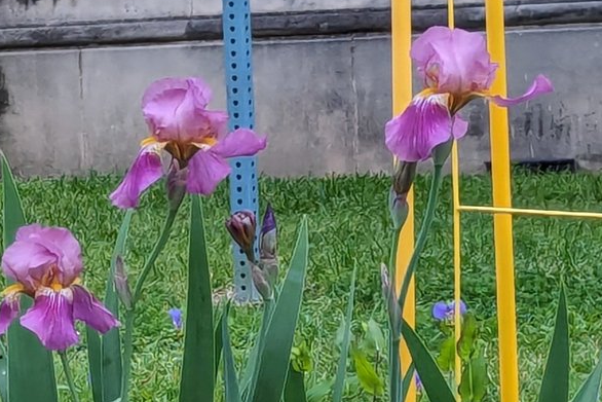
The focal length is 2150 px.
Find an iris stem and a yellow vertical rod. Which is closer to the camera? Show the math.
Iris stem: pixel (155, 253), depth ≈ 205.1 cm
Yellow vertical rod: pixel (501, 233), depth ≈ 261.6 cm
Compare the depths: 205.1 < 261.6
Closer to the camera: iris stem
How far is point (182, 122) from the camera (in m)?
2.056
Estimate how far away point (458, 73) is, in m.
2.049
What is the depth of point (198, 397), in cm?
226.6
